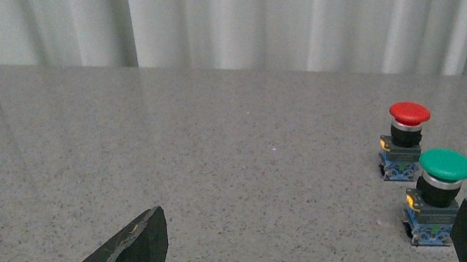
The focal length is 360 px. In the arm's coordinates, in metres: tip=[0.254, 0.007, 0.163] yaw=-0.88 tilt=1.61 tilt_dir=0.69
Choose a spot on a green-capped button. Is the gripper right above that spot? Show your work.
Green-capped button: at (438, 205)
Going straight down, the gripper lands: below the picture
Gap right in the picture ≈ 0.122 m
Gap up in the picture ≈ 0.140 m
Picture right, in the arm's axes = (cos(yaw), sin(yaw)) = (cos(-0.88), sin(-0.88)) = (0.637, -0.771)
Picture up, in the arm's axes = (-sin(yaw), cos(yaw)) = (0.771, 0.637)
Move = gap right * picture right + gap up * picture up = 0.122 * (0.637, -0.771) + 0.140 * (0.771, 0.637) = (0.186, -0.005) m
New position = tip + move = (0.254, 0.007) + (0.186, -0.005) = (0.440, 0.002) m
Length of the move = sqrt(0.186^2 + (-0.005)^2) = 0.186 m
Lined up (within 0.02 m)? 0.186 >= 0.02, so no
